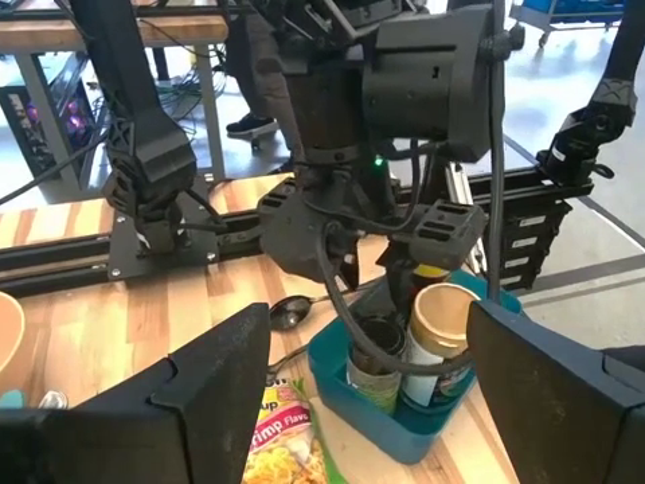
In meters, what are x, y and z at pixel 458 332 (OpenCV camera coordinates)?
(0.104, 0.069, 0.327)

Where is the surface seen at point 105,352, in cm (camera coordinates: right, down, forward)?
(-22.0, 11.3, 44.4)

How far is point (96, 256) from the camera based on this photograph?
543 millimetres

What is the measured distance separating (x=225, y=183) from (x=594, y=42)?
4540 mm

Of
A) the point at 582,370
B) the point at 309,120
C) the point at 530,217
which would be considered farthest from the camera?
the point at 530,217

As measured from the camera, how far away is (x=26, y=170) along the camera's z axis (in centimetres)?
230.5

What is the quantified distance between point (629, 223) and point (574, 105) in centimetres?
126.0

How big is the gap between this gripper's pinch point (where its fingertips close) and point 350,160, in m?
0.184

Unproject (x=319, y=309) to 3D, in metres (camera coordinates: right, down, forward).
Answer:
(-0.004, 0.077, 0.491)

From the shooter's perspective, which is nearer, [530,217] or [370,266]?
[370,266]

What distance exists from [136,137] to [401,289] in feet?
0.943

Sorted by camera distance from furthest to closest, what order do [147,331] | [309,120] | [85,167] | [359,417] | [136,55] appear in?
[85,167]
[147,331]
[136,55]
[359,417]
[309,120]

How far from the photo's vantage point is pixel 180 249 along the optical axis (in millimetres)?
528

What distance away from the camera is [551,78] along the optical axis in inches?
129.90

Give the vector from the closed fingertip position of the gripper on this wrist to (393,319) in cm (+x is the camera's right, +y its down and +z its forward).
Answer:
(4.6, 4.5, 25.6)

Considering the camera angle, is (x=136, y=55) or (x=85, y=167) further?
(x=85, y=167)

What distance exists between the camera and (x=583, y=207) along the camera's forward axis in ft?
6.790

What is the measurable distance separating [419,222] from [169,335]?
11.97 inches

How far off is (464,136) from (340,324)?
21.9 cm

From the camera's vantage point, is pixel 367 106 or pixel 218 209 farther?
pixel 218 209

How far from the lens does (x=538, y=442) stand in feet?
0.250

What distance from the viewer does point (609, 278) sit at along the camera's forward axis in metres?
1.685

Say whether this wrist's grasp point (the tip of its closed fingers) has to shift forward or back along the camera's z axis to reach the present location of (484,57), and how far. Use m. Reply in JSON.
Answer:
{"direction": "forward", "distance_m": 0.107}

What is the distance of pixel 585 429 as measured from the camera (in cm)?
6.4

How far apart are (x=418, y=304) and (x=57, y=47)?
164.6 cm

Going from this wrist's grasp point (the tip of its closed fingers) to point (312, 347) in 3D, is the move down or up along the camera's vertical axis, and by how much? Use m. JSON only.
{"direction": "down", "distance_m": 0.070}

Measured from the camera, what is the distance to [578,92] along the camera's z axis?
10.071ft
